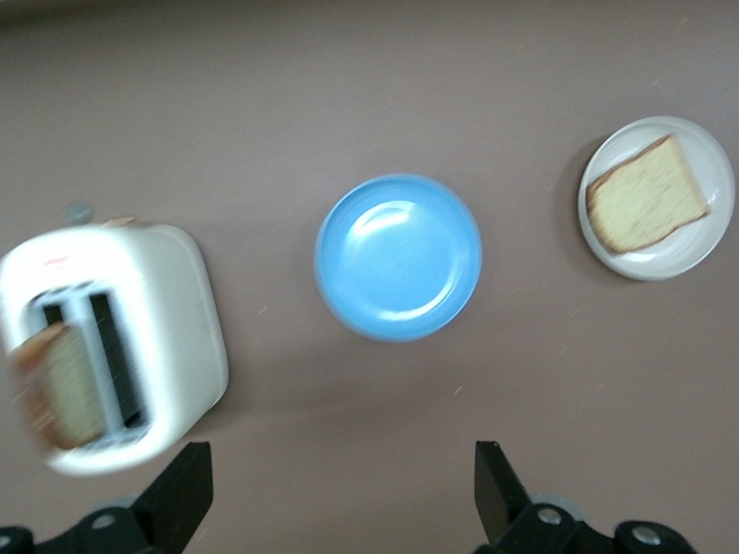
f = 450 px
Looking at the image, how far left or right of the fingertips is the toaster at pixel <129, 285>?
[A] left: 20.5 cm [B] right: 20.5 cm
A
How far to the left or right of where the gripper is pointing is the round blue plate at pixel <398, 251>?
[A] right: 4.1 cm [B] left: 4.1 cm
A
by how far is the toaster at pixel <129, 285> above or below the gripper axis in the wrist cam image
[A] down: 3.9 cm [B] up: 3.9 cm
B
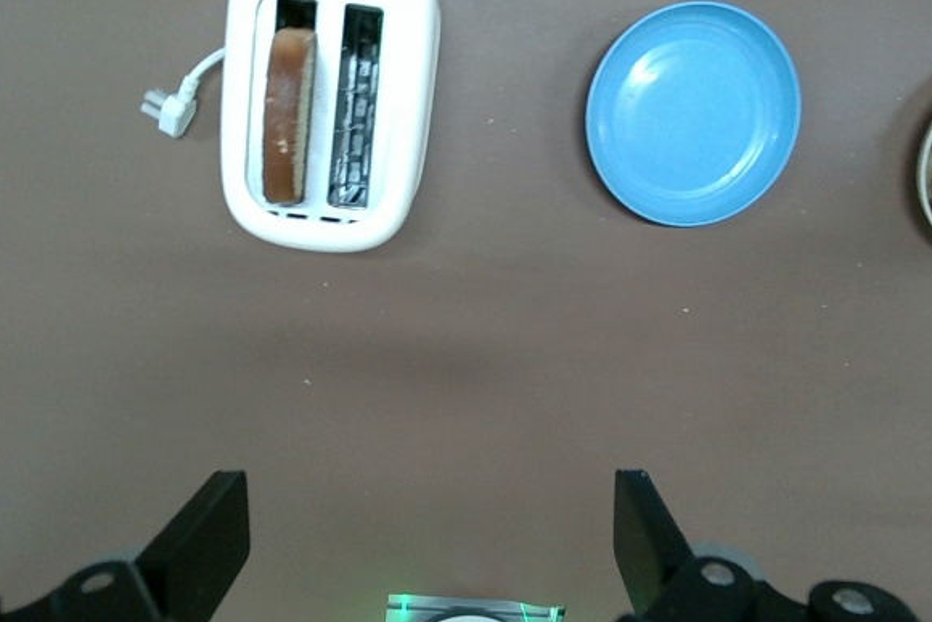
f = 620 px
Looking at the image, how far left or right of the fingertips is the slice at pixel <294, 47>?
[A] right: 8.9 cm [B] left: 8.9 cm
B
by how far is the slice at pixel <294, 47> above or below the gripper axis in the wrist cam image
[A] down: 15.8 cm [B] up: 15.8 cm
B
